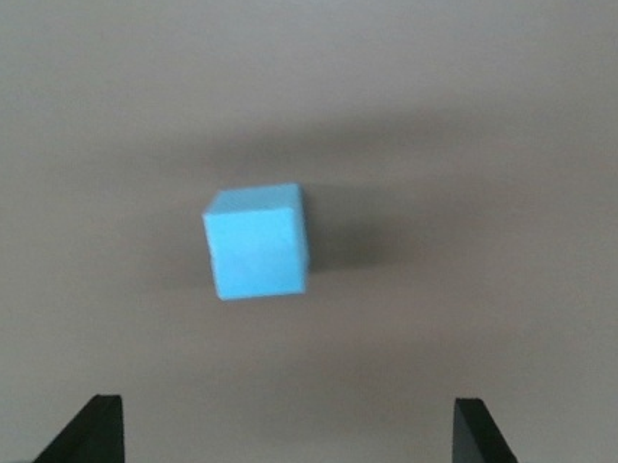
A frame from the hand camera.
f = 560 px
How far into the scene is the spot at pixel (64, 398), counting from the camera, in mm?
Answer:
500 mm
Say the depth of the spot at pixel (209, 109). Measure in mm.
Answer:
397 mm
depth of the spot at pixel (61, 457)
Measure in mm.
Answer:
122 mm
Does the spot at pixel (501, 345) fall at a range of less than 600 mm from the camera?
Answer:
Yes
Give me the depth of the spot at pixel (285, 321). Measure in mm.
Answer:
463 mm
